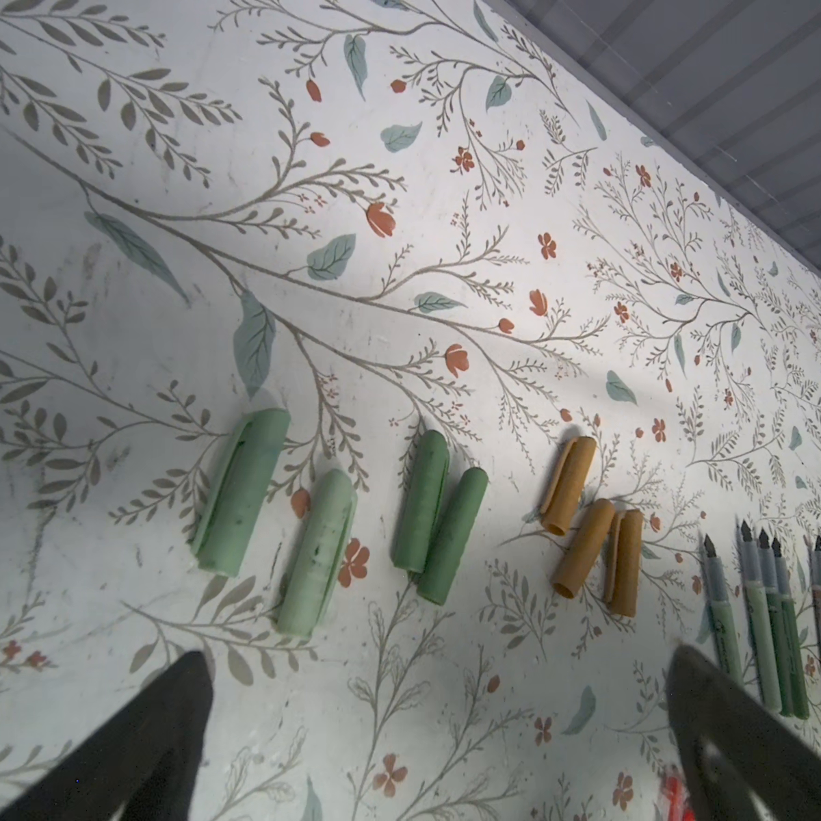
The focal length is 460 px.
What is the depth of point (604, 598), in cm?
26.1
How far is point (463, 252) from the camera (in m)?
0.249
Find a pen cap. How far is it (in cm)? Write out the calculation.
Location: (241, 480)
Edges: (213, 478), (265, 497)
Size in the image = sqrt((265 - 213)**2 + (497 - 478)**2) = 55 px
Actual size ~ 1.9 cm
Distance = focal length * actual size / size in the image = 460 * 1.9 / 55 = 15.9 cm
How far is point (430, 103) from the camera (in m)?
0.254
